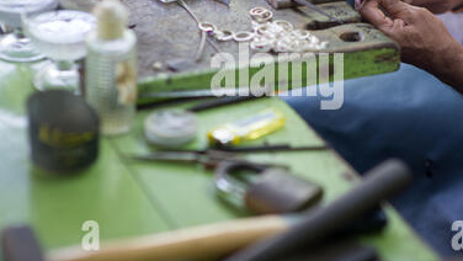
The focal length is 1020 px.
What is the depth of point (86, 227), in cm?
86.2
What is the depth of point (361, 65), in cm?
106.1
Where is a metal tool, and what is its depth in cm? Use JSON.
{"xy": [330, 214], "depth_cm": 83.5}
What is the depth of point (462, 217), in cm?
117.6
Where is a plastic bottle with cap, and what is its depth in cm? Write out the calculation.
Pixel: (112, 69)
Endpoints: (110, 0), (113, 134)
Size in pixels = sqrt((113 - 110)**2 + (134 - 0)**2) = 134 px
Real size ~ 12.3 cm
Depth = focal length * real size / size in pixels = 1020 * 12.3 / 134 = 93.6 cm
